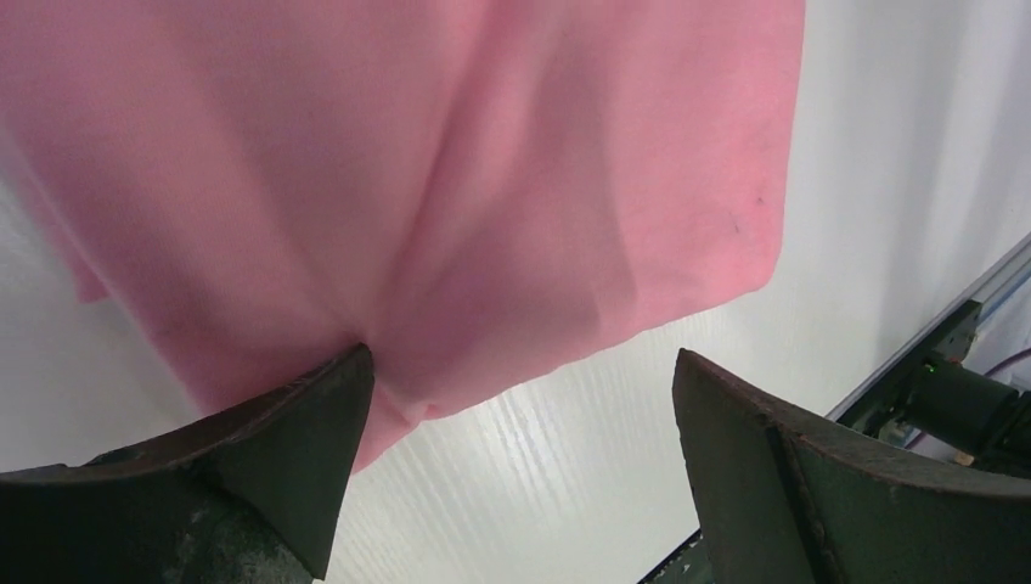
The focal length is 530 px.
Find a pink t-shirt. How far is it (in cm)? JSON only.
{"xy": [460, 183], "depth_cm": 13.6}
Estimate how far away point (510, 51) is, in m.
0.13
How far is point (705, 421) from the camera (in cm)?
12.1
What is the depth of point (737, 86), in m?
0.17
